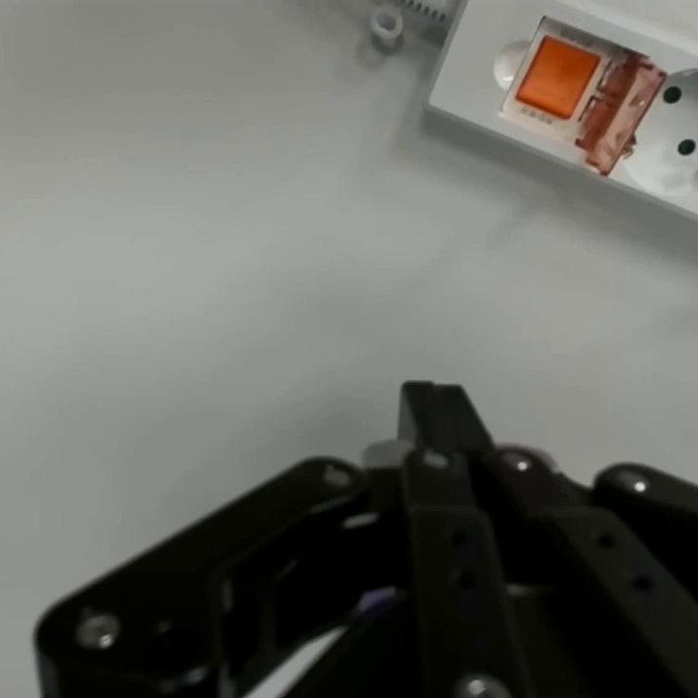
Prompt: Before I do anything, I need to know how wide the orange button is.
Response: about 21 millimetres

